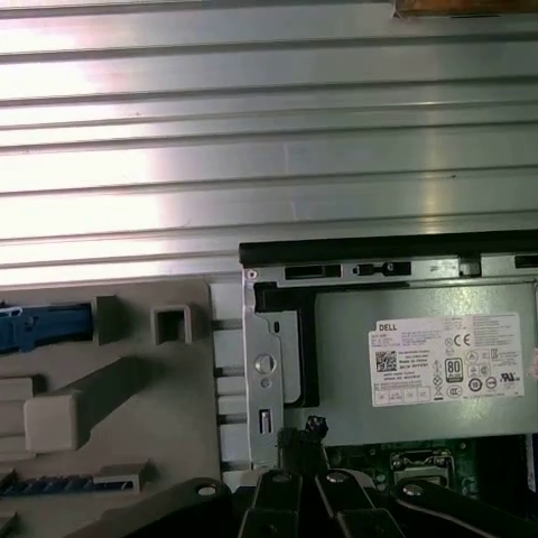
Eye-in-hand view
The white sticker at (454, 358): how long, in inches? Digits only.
3
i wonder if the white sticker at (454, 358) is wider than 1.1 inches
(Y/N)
Y.
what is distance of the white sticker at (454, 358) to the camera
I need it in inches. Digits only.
9
